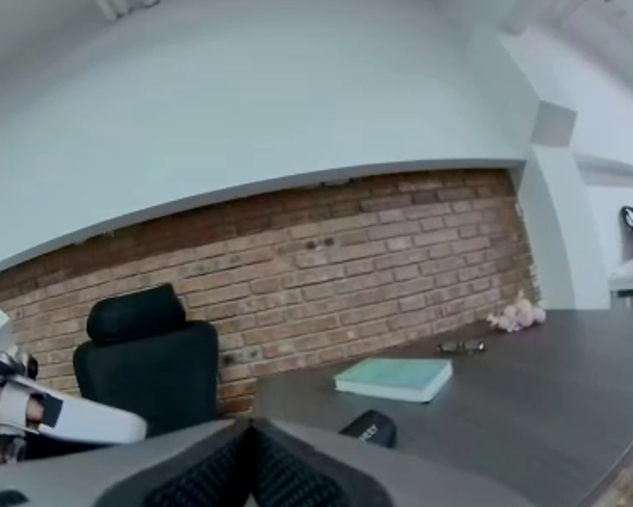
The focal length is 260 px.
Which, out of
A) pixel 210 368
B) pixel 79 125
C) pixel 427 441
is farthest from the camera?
pixel 79 125

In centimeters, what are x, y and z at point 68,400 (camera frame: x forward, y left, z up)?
(9.1, 14.4, -8.5)

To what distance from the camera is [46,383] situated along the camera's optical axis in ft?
2.058

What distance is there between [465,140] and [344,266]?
2.578 ft

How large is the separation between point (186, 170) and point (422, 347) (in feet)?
3.372

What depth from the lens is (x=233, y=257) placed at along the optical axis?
908mm

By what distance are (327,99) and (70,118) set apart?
3.691ft

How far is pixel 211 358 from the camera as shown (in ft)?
2.347

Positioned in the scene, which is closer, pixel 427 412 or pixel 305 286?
pixel 427 412

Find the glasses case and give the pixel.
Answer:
(370, 429)

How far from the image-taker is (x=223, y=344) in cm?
83.3

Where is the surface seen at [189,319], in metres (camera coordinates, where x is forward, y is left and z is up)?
(0.829, 0.455, -0.234)

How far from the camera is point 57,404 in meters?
0.085

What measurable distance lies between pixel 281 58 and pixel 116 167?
81.9cm

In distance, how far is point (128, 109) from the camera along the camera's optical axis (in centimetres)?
82.3

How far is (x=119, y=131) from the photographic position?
0.796 metres

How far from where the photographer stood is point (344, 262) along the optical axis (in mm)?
983

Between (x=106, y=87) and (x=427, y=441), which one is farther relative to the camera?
(x=106, y=87)
